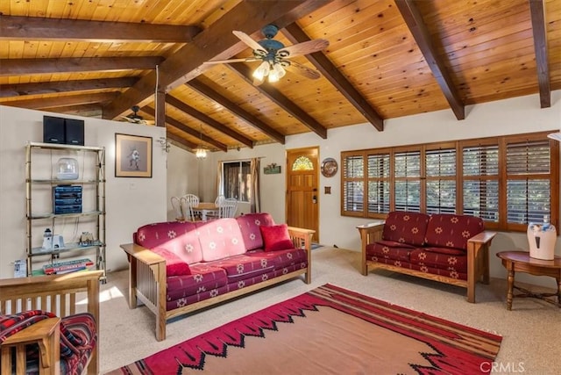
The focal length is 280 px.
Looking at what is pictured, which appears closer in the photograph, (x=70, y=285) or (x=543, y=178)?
(x=70, y=285)

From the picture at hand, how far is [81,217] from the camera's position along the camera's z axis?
3898 millimetres

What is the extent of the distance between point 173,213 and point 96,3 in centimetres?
635

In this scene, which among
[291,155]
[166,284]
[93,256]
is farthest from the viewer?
[291,155]

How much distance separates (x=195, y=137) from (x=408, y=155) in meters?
5.75

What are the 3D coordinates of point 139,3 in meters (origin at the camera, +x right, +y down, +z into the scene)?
(-1.36, -1.78, 2.76)

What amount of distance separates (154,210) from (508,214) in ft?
17.0

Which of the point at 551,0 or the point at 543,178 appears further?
the point at 543,178

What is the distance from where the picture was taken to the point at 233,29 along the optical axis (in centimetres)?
312

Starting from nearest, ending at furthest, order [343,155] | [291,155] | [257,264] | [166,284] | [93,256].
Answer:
[166,284] < [257,264] < [93,256] < [343,155] < [291,155]

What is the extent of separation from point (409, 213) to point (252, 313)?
2.76 metres

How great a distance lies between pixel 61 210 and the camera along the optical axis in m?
3.53

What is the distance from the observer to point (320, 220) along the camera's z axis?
606 cm

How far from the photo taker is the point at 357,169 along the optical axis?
5.49m

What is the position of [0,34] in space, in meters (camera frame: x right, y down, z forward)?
(-2.49, -1.36, 2.54)

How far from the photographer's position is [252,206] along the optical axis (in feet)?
24.5

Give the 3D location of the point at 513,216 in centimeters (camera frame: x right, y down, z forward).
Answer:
(313, 39, 383)

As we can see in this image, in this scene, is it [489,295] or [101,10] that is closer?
[101,10]

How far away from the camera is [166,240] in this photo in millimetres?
3039

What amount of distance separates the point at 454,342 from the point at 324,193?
386cm

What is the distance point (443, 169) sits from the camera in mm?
4441

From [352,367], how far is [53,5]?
3935 mm

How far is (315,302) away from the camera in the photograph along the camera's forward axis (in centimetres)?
310
